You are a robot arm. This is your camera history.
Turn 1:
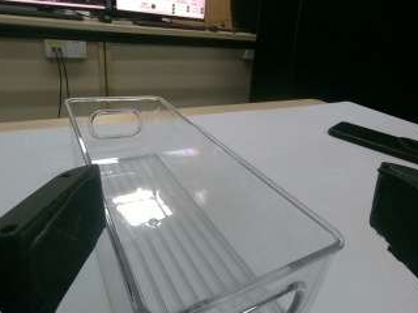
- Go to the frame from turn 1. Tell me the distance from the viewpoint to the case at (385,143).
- approx. 44.4 cm
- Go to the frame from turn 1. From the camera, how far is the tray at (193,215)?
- approx. 25.3 cm
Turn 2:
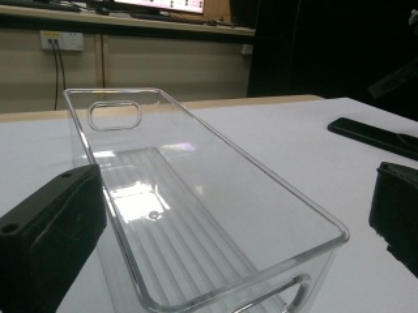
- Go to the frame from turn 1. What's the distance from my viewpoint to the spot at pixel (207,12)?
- approx. 199.3 cm
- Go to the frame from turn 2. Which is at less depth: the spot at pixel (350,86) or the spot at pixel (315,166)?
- the spot at pixel (315,166)
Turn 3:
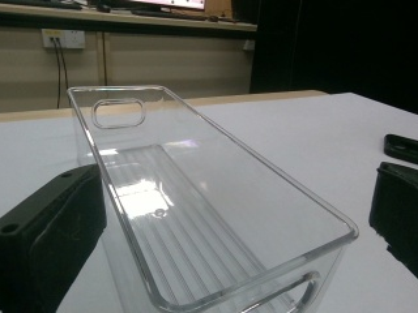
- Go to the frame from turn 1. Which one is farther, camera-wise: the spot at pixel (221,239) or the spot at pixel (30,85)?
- the spot at pixel (30,85)
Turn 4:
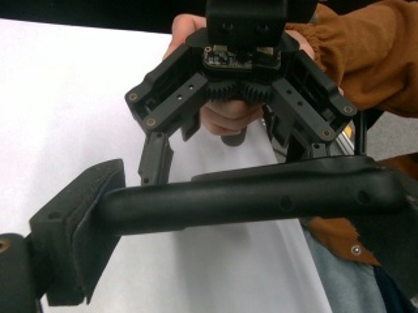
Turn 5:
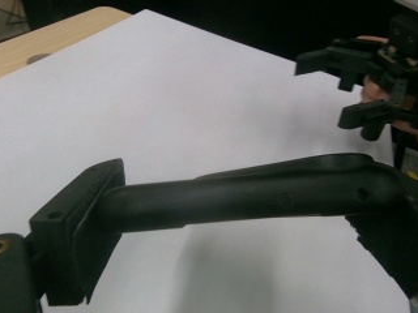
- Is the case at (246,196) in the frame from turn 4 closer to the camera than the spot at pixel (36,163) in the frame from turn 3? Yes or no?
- yes
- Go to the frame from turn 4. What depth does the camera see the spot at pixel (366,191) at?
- approx. 6.9 cm
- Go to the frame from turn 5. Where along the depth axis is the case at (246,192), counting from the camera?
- approx. 7.3 cm
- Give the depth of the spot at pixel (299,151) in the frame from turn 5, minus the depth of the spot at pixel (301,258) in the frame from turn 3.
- 24.5 cm
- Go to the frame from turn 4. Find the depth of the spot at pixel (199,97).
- approx. 17.2 cm
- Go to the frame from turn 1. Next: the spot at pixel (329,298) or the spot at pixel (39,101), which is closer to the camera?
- the spot at pixel (329,298)
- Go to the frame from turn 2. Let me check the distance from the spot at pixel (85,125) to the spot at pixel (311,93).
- approx. 138.1 cm
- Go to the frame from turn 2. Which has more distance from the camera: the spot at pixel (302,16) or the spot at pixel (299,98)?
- the spot at pixel (302,16)
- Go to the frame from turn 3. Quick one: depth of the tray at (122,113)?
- approx. 30.9 cm
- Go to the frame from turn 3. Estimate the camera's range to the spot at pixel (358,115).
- approx. 55.4 cm
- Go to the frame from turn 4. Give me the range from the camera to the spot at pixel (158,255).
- approx. 20.9 cm
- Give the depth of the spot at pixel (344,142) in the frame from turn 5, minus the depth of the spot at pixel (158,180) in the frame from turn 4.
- 25.0 cm
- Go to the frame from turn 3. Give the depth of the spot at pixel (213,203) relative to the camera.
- approx. 25.1 cm
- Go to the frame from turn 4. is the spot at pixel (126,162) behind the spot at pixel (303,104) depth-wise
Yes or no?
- yes
